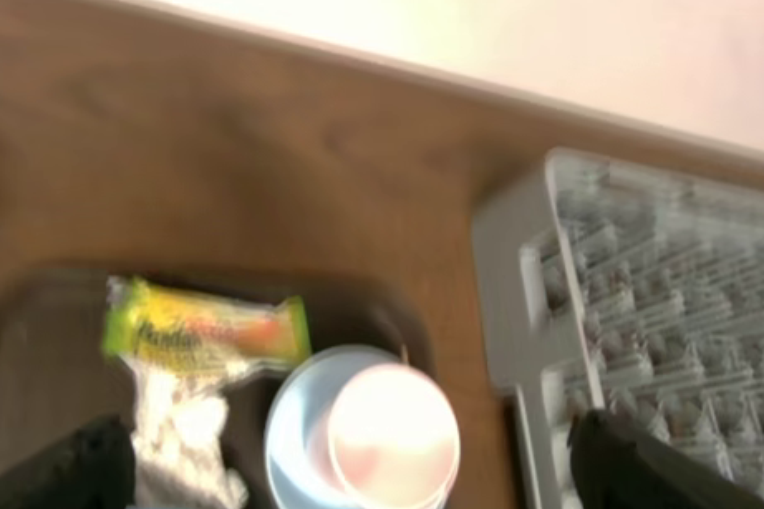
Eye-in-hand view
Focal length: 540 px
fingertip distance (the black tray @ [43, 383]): 293 mm
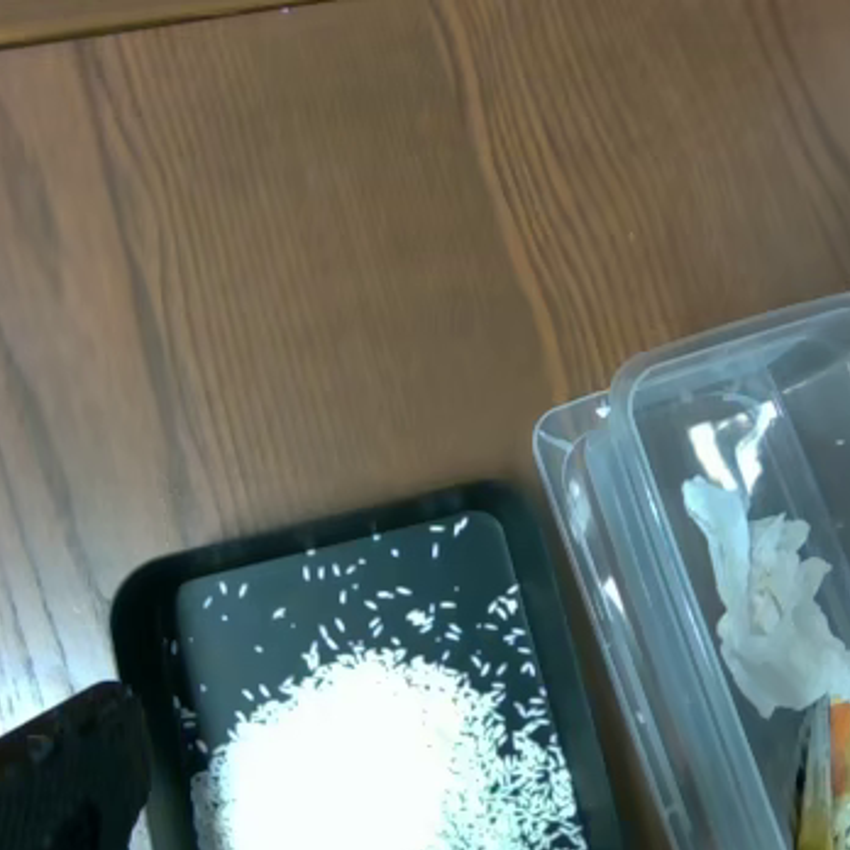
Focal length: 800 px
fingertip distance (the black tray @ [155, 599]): 313 mm
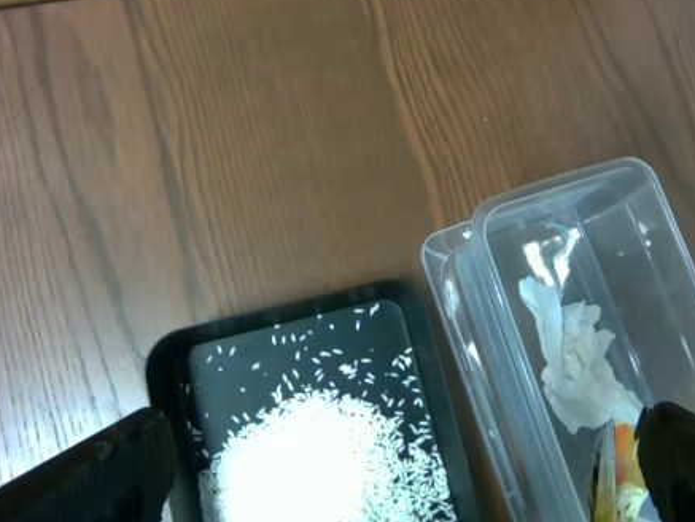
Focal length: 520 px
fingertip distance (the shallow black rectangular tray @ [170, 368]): 311 mm
